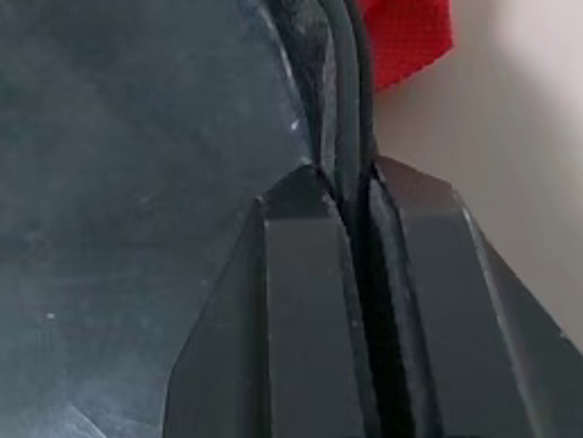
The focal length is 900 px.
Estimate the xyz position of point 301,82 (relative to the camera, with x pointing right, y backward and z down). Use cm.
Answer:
(0.1, -10.9, -1.7)

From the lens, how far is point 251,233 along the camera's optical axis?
80 millimetres

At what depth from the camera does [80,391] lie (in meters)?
0.108

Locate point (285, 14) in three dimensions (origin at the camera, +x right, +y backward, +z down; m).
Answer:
(-0.001, -0.112, -0.026)

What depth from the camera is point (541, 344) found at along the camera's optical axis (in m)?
0.071

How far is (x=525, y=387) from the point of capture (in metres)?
0.066

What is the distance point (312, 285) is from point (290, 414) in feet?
0.039

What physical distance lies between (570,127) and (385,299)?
0.238 feet

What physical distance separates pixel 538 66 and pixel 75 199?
74 millimetres

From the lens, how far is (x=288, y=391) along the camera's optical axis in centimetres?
6.6

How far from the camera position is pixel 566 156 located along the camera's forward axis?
0.133m

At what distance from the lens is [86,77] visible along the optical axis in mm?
122

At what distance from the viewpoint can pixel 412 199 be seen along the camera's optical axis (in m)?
0.081

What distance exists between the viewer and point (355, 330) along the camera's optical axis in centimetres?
7.2

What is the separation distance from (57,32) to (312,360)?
0.078 metres

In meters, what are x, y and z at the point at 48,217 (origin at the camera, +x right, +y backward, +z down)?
(-0.032, -0.117, 0.000)
